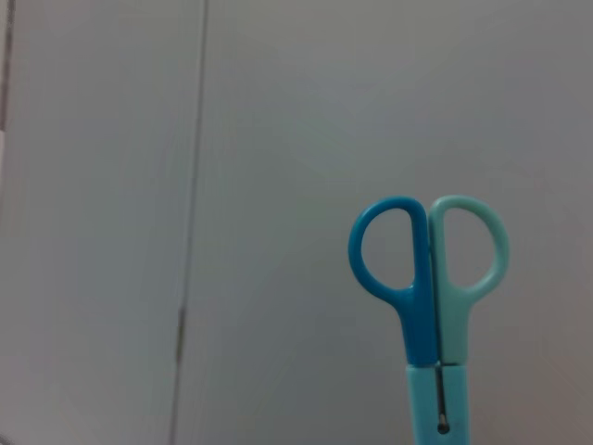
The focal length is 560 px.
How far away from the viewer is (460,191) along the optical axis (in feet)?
1.120

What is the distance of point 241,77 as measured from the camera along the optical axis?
465 millimetres

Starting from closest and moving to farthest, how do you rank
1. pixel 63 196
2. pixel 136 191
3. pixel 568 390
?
pixel 568 390, pixel 136 191, pixel 63 196

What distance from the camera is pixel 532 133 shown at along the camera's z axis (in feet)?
1.040

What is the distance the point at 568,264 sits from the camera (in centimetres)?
30.3

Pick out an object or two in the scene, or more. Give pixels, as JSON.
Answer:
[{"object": "blue scissors", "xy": [432, 297]}]

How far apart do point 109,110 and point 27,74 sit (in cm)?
20.3

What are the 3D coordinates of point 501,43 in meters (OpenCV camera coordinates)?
(0.116, -0.105, 0.330)

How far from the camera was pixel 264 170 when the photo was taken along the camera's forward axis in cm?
44.3

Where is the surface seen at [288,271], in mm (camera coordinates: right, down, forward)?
(-11, 36, 423)

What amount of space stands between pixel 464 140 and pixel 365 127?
0.238 ft

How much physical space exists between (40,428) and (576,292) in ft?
1.968

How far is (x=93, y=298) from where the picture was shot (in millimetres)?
592

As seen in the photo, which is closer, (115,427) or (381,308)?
(381,308)

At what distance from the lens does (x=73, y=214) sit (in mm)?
625

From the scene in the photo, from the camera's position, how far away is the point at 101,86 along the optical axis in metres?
0.600

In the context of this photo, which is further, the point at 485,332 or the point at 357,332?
the point at 357,332

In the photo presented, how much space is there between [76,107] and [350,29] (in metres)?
0.369
